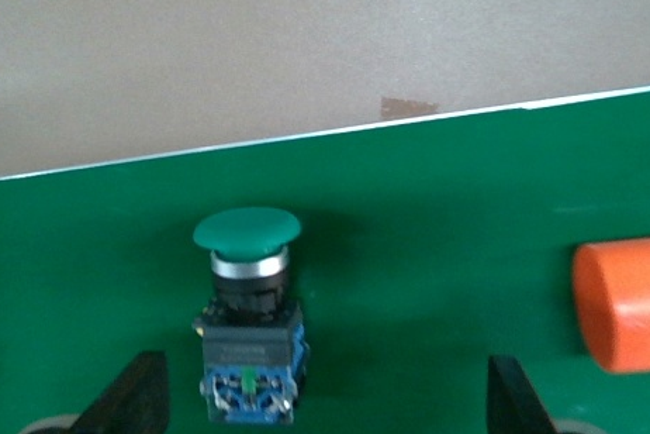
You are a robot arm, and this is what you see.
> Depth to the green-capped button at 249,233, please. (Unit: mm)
Around 199 mm.
